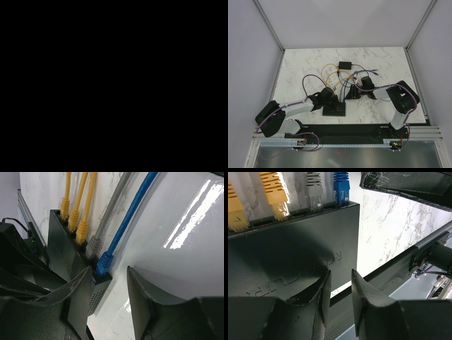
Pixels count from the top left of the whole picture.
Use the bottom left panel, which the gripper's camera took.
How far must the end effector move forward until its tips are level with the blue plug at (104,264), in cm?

~1.2 centimeters

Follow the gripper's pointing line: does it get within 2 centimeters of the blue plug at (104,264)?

yes

